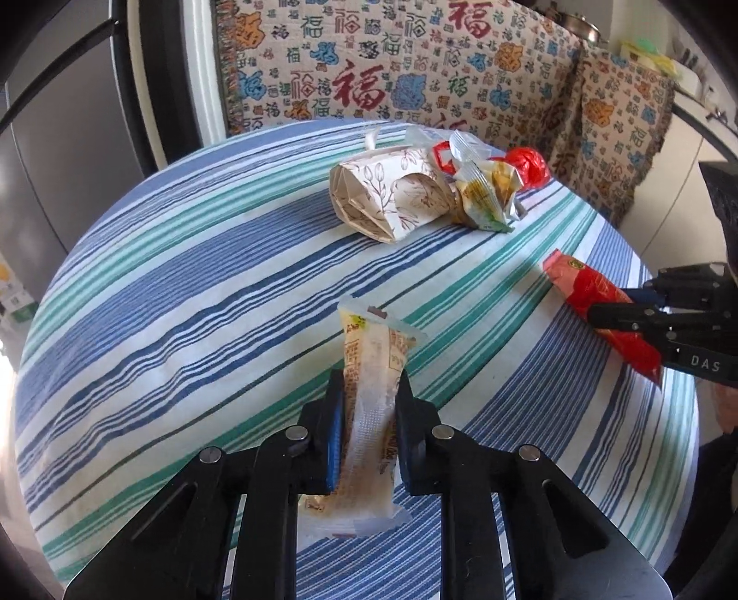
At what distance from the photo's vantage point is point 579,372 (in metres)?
0.131

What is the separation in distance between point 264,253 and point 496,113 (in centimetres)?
73.6

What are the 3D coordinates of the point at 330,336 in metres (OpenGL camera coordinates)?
(-0.018, -0.015, -0.139)

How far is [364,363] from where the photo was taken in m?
0.107

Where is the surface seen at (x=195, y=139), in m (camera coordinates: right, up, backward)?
(-0.341, 0.331, -0.418)

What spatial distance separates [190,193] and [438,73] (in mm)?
585

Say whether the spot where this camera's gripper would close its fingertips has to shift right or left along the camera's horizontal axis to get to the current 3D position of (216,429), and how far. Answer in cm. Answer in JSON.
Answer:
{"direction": "left", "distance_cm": 6.6}

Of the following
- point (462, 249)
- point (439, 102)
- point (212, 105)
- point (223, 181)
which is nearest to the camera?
point (462, 249)

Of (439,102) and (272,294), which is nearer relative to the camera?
(272,294)

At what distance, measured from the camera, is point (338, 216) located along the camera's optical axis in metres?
0.195

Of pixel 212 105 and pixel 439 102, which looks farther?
pixel 439 102

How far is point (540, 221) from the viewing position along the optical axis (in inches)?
8.85

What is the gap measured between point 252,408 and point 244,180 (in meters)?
0.213

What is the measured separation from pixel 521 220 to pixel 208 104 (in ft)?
1.858

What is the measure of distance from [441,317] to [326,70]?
1.865ft

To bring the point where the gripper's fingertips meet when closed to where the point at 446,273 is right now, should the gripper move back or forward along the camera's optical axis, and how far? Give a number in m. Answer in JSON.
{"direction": "forward", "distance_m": 0.041}

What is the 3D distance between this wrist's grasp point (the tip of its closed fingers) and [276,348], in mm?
46

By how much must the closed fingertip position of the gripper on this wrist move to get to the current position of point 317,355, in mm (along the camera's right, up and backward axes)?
(-23, 11, -2)

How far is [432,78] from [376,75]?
13.2 cm

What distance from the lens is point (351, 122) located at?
34.7cm

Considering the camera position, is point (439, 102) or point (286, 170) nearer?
point (286, 170)

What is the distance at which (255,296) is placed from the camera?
15.1 cm

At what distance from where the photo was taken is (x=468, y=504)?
0.049 m

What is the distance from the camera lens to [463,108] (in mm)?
549

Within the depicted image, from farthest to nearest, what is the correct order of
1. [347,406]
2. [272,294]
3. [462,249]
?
1. [462,249]
2. [272,294]
3. [347,406]

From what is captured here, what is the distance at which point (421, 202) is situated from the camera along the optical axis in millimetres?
189

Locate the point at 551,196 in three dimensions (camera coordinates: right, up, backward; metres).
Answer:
(0.219, 0.129, -0.266)
